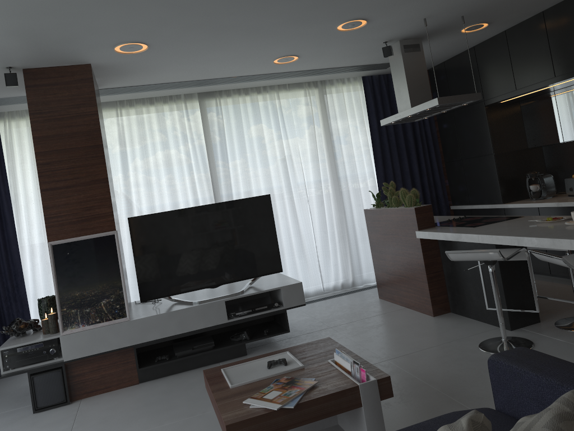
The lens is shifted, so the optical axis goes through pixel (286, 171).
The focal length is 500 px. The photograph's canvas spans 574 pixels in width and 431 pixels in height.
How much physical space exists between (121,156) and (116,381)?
241 cm

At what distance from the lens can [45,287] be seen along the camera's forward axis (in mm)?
5077

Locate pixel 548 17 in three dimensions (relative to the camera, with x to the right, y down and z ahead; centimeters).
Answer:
(240, -141, 455)

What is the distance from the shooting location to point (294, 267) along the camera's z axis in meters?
5.80

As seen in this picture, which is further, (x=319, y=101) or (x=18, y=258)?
(x=319, y=101)

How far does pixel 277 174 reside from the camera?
19.2 feet

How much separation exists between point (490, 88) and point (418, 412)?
150 inches

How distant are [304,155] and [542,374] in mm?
4367

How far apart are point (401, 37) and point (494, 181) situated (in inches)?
80.1

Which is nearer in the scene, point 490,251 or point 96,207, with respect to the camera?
point 490,251

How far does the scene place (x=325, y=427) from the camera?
2655 millimetres

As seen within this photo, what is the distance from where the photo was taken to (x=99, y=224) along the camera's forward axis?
387 cm

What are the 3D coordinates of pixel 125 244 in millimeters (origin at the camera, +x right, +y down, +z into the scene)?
(-1751, 791, 5361)

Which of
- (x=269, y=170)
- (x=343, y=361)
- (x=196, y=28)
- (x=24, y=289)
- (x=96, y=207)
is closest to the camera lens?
(x=343, y=361)

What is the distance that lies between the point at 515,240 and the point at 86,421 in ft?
10.0

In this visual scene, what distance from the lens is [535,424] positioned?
1.28 meters

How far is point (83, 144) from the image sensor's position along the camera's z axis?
153 inches

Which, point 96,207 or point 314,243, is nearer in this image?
point 96,207

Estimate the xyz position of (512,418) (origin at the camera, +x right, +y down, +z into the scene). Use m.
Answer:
(0.85, 0.93, 1.87)

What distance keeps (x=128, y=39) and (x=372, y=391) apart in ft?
9.18

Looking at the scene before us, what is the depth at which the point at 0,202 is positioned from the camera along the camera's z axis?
16.4 feet

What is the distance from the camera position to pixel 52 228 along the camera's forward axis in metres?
3.78

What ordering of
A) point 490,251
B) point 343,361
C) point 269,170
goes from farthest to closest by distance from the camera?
point 269,170, point 490,251, point 343,361
